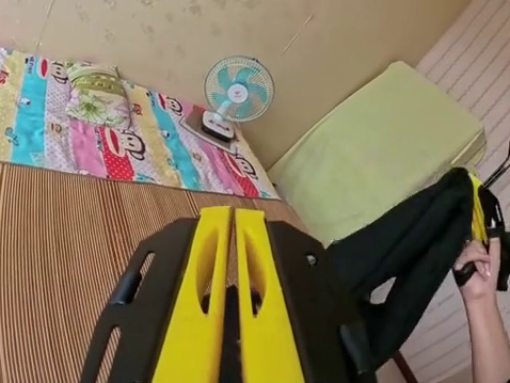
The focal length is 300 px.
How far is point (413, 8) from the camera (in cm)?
145.8
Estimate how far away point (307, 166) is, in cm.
208.3
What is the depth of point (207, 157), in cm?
120.8
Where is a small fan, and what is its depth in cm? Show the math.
Pixel: (238, 90)
Edge pixels: (206, 95), (269, 104)
Size in the image = sqrt((269 - 206)**2 + (104 - 95)**2) = 64 px
True size ~ 28.6 cm
Depth = focal length * true size / size in the image = 300 * 28.6 / 64 = 134.1 cm
